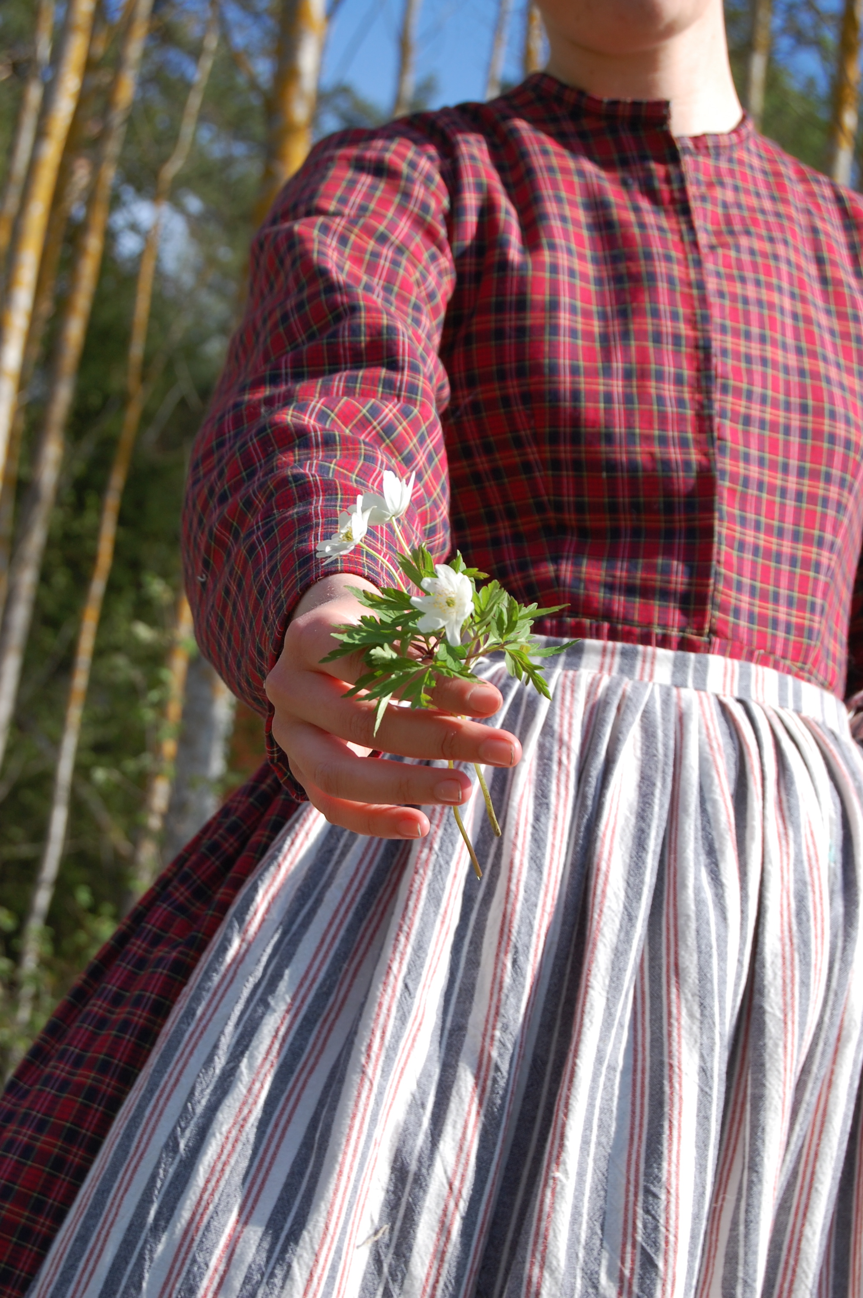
[INFO] the bouquet of white flowers measured width: 83 mm
[INFO] the waistband/the bouquet of white flowers farther from lens: the waistband
